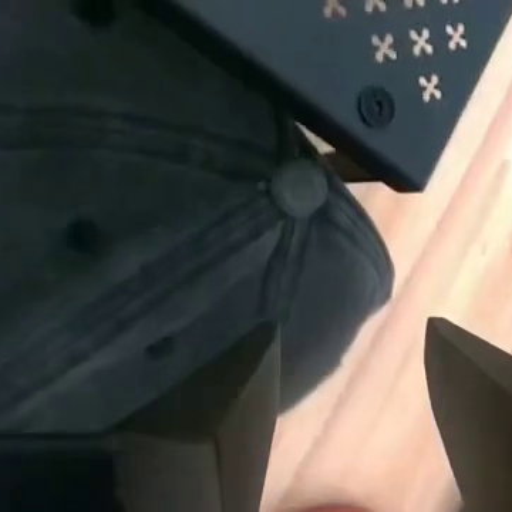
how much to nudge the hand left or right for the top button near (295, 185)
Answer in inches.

0.6 inches left, more or less.

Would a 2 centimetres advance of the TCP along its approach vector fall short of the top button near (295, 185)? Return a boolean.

true

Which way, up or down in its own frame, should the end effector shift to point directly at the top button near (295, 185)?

Move up.

